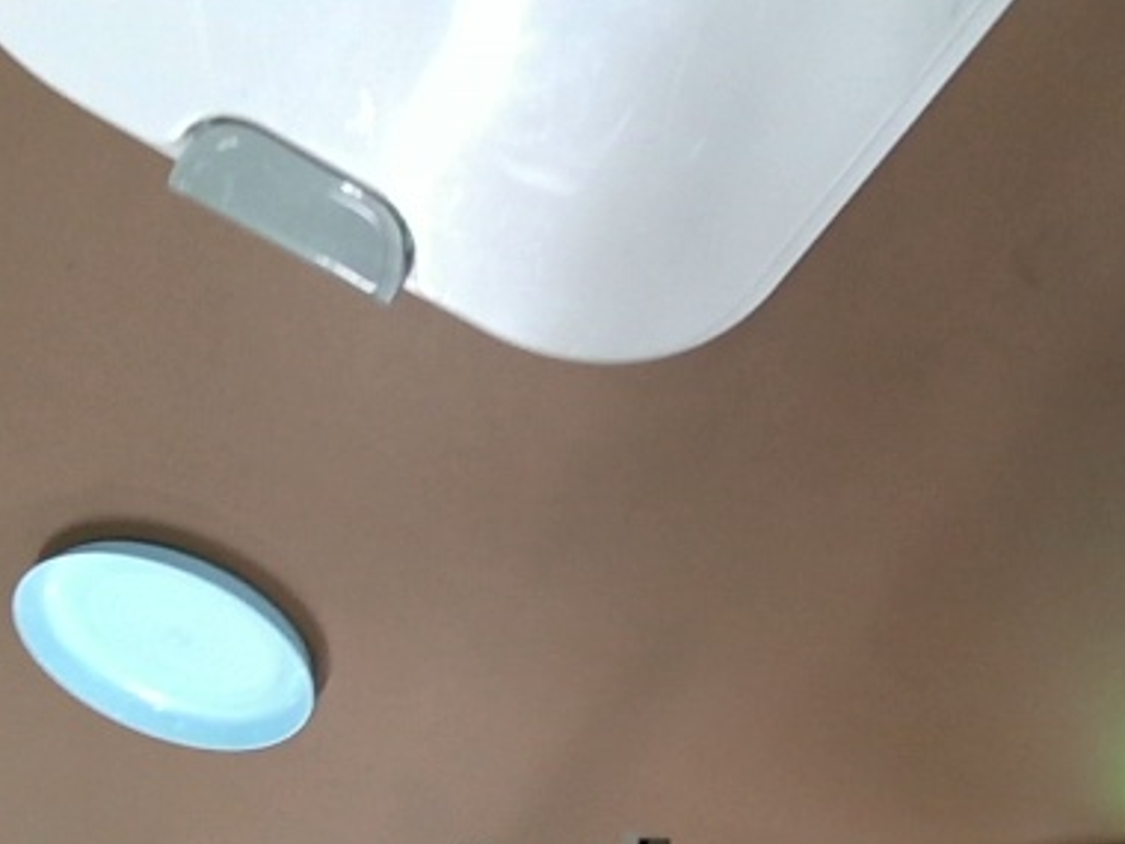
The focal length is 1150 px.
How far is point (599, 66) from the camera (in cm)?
27.3
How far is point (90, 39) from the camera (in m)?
0.283
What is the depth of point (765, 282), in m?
0.311
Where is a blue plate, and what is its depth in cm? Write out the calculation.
Pixel: (149, 635)
Edges: (27, 574), (308, 714)
Size in the image = √((308 - 27)² + (714 - 574)²) = 314 px
True size ≈ 18.6 cm
Depth = focal length × true size / size in the image = 1150 × 18.6 / 314 = 68.1 cm
